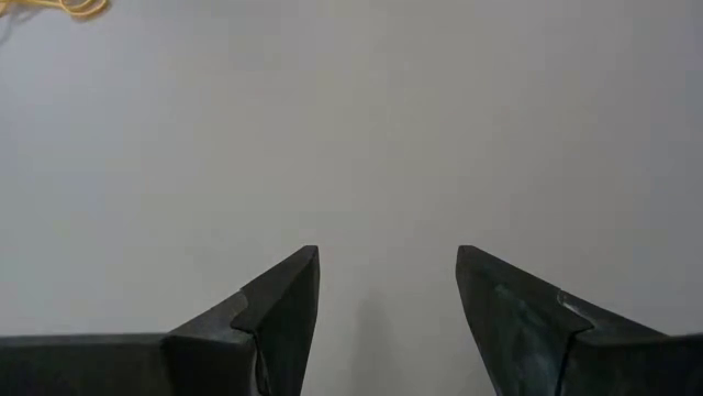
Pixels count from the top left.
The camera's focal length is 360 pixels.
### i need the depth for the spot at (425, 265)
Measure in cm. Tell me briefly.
From the lens, the spot at (425, 265) is about 16.0 centimeters away.

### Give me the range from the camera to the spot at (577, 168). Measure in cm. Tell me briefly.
The spot at (577, 168) sits 17.6 centimeters from the camera.

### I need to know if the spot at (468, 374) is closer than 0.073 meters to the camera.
No

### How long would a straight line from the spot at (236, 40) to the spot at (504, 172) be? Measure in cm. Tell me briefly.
The spot at (504, 172) lies at a distance from the spot at (236, 40) of about 19.3 centimeters.

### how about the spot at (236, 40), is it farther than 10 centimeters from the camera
Yes

